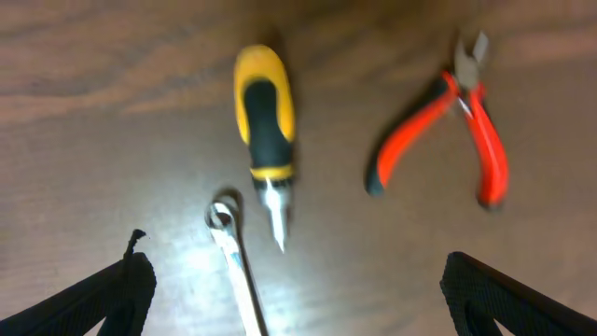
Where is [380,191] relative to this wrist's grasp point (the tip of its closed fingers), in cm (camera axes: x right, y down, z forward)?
(5.2, -1.9, 9.0)

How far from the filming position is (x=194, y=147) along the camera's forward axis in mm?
183

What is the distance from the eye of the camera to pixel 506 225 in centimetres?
20.3

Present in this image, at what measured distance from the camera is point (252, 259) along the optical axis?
0.20m

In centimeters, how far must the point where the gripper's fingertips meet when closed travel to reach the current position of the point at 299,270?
11.4

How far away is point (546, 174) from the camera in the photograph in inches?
7.73

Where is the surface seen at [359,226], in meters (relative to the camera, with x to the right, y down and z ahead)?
(0.042, 0.039, 0.199)

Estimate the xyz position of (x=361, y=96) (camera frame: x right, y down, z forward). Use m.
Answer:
(0.039, -0.042, 0.180)

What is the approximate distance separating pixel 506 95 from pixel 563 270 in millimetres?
135

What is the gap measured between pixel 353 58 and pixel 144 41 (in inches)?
4.68

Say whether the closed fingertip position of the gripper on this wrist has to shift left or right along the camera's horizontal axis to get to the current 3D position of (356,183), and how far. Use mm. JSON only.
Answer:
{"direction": "right", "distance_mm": 39}

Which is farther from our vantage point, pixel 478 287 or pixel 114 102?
pixel 114 102

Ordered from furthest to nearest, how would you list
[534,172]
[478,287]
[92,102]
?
[534,172] → [92,102] → [478,287]

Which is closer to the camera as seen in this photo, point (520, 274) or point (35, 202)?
point (35, 202)

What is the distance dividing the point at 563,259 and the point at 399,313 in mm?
121

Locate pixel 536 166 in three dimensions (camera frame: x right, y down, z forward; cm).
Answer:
(15.7, 0.0, 19.5)

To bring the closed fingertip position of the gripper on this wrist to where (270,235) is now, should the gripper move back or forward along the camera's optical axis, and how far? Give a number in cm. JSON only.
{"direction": "forward", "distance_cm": 10.3}

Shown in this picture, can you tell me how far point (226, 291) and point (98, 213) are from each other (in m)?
0.10

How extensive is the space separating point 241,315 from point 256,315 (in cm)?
1.0

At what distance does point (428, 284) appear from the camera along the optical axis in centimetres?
21.0

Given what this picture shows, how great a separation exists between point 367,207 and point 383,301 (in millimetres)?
72

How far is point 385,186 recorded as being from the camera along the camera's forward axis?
0.19m

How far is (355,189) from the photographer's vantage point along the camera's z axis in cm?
19.3

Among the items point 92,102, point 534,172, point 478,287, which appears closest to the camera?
point 478,287

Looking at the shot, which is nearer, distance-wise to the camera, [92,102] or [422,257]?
[92,102]

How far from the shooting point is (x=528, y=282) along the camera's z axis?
214 mm

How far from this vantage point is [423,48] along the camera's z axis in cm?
17.6
